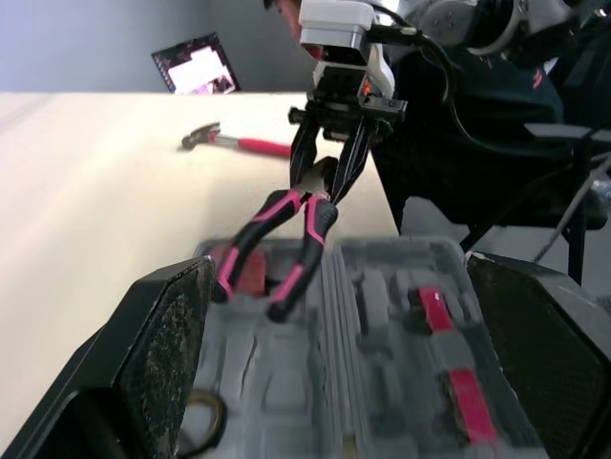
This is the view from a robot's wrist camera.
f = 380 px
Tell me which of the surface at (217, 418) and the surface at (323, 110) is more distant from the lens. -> the surface at (323, 110)
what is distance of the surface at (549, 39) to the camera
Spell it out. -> twenty-nine centimetres
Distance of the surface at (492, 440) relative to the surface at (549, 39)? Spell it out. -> twenty-nine centimetres
